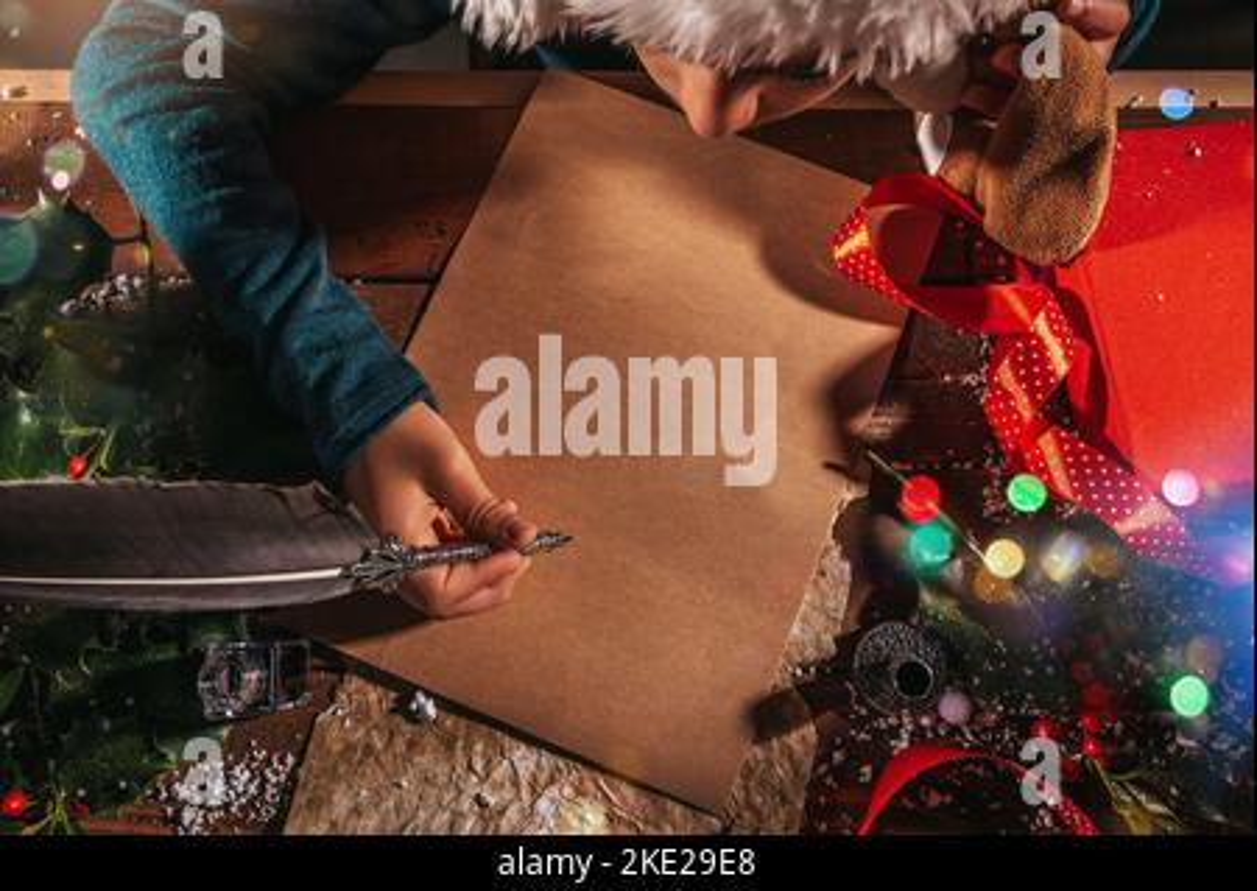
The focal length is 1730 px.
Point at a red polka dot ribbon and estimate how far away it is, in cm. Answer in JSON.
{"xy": [1020, 375], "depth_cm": 81.4}
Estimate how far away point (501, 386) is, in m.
0.818
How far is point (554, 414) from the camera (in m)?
0.818
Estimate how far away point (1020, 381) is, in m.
0.814
